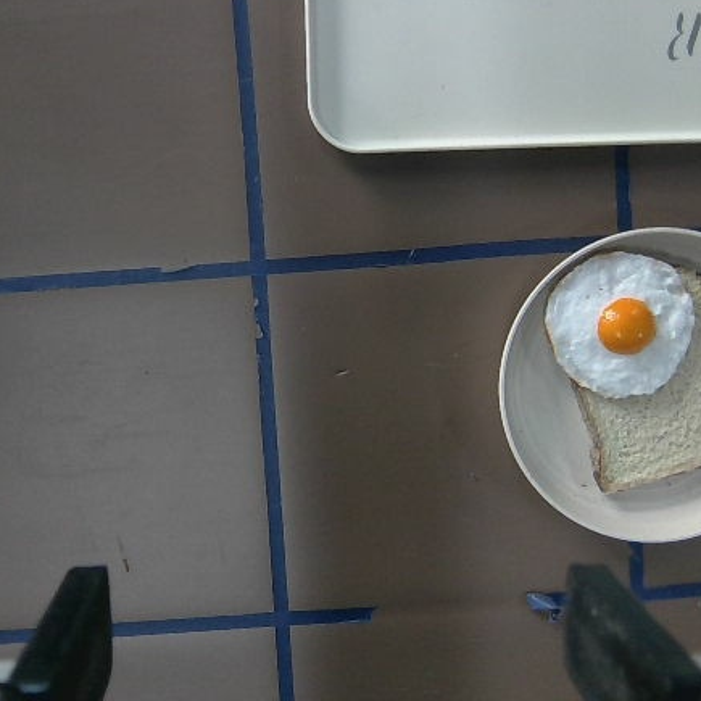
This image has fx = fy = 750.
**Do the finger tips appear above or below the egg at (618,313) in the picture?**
Below

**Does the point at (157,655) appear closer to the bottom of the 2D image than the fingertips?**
Yes

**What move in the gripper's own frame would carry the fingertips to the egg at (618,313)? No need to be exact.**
Right 19 centimeters, up 3 centimeters, forward 30 centimeters

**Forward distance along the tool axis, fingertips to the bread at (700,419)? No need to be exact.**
31 centimeters

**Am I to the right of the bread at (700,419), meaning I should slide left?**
No

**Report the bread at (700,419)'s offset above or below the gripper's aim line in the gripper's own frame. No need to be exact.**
Down 4 centimeters

